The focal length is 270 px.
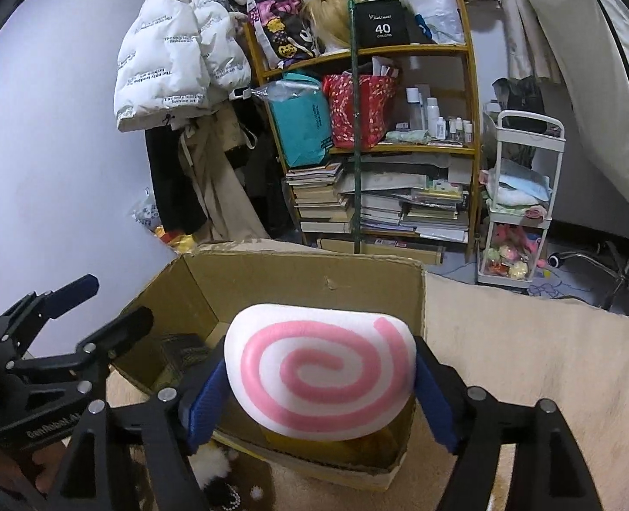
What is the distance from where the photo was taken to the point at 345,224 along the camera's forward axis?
1007 millimetres

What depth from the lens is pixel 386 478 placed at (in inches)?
3.48

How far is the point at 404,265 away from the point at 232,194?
93.4 cm

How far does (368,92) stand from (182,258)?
2.330ft

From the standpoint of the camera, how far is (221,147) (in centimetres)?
91.5

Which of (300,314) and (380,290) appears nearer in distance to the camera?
(300,314)

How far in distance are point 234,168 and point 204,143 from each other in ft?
0.557

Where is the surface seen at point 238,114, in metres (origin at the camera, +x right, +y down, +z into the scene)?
(-0.299, -0.555, 0.922)

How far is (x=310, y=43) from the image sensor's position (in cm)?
70.4

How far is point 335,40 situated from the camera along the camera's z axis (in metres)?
0.657

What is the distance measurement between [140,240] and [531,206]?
4.822 ft

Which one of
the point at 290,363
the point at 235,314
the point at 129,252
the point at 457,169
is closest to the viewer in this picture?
the point at 290,363

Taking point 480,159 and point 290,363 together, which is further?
point 480,159

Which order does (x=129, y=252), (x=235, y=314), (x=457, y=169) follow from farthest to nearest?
(x=129, y=252) → (x=457, y=169) → (x=235, y=314)

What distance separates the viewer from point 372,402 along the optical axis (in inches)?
3.50

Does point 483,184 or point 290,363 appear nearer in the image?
point 290,363

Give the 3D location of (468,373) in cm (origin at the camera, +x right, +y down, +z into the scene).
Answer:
(14.5, 11.0, 20.5)

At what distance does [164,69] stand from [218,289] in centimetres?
68.0

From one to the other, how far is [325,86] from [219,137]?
43.1cm

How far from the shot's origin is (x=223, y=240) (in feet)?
3.648

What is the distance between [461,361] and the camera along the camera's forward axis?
0.218 meters

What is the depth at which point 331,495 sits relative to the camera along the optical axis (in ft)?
0.477

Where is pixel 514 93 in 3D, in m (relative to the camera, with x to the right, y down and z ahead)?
(0.470, -0.399, 0.420)
